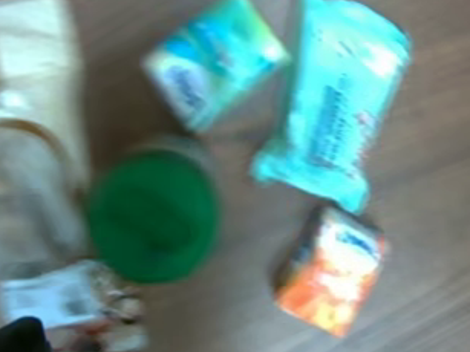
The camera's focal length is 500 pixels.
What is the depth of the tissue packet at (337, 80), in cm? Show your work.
True size ≈ 11.7 cm
Endpoints: (304, 190), (361, 5)
Size in the image = √((361 − 304)² + (190 − 5)²) = 194 px
Distance = focal length × true size / size in the image = 500 × 11.7 / 194 = 30.2 cm
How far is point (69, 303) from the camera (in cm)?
30.0
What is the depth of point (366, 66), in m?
0.30
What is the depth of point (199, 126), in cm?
29.6
